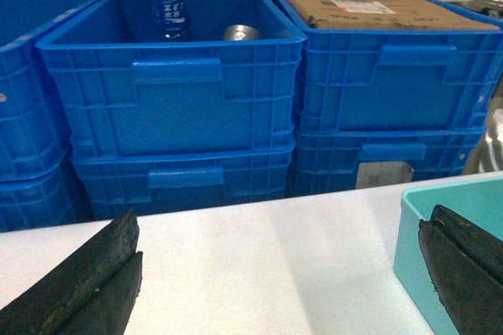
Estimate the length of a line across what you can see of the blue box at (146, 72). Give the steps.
True span ≈ 29.4 cm
Edge pixels: (53, 77), (297, 66)
Span in the image = √((297 − 53)² + (77 − 66)²) = 244 px
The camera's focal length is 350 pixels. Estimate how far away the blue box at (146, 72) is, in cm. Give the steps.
Distance = focal length × true span / span in the image = 350 × 29.4 / 244 = 42.2 cm
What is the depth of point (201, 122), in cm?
46.6
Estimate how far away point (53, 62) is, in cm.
40.0
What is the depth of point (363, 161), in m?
0.575
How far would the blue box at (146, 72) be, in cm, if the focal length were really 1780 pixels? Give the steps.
Distance = focal length × true span / span in the image = 1780 × 29.4 / 244 = 214.5 cm
